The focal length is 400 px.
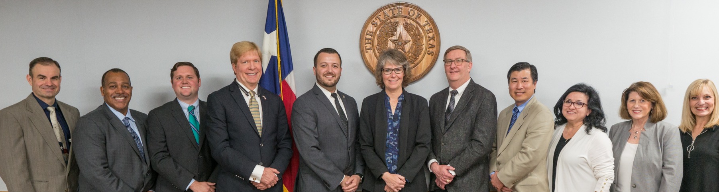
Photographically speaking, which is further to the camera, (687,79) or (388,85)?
(687,79)

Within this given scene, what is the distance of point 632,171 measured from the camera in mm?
2641

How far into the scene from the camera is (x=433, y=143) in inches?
114

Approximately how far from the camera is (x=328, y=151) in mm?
2722

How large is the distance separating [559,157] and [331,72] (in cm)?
163

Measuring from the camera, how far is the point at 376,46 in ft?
11.7

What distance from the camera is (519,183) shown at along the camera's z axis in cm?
270

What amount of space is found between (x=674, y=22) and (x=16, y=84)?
6.00 meters

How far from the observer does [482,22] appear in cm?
355

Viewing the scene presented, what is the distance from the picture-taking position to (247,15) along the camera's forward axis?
12.1 ft

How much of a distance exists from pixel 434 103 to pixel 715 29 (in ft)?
8.82

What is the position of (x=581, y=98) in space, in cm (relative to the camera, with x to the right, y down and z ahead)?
(145, 2, 257)

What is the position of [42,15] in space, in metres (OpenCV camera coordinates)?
(-2.95, -0.75, 3.76)

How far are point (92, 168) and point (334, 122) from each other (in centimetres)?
160

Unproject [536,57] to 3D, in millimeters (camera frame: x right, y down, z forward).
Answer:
(1584, -348, 3541)

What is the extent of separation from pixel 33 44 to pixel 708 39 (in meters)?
6.11

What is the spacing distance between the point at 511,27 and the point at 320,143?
204 cm

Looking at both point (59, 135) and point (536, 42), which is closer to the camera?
point (59, 135)

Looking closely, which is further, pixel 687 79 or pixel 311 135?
pixel 687 79

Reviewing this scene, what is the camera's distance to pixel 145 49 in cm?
374

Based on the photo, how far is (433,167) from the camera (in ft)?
9.07
